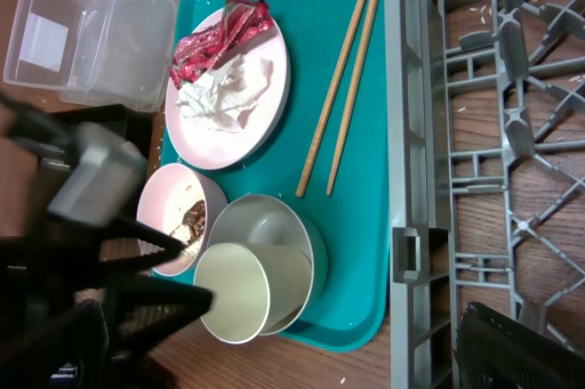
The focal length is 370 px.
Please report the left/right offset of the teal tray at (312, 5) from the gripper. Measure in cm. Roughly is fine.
3cm to the right.
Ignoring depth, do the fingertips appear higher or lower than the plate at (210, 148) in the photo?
Lower.
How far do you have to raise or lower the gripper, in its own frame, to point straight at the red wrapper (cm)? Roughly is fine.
7cm up.
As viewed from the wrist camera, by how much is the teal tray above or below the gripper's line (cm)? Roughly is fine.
8cm up.
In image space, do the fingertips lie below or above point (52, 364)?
Above.
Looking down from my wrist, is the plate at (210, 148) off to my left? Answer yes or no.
Yes.
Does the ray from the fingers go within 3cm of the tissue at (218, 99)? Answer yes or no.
No.
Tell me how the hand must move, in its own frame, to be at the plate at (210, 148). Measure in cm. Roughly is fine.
8cm to the left, 7cm down, 33cm forward.
